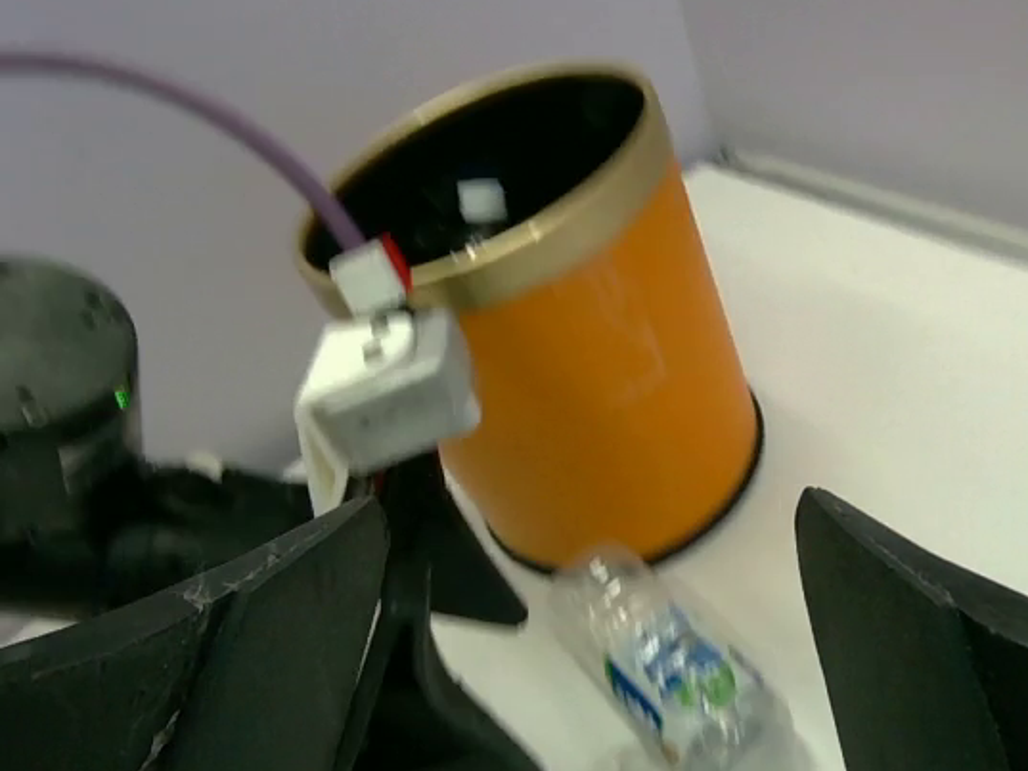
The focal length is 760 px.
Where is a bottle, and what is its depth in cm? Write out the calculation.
Pixel: (699, 704)
Edge pixels: (647, 747), (751, 663)
Size in pixels = √((751 − 647)² + (747 − 663)²) = 134 px
Real size ≈ 6.9 cm
Depth = focal length × real size / size in pixels = 760 × 6.9 / 134 = 39.1 cm
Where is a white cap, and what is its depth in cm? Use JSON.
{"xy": [483, 198], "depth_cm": 51.5}
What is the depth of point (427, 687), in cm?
23.1
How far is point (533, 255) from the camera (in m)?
0.35
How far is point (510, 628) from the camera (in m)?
0.35
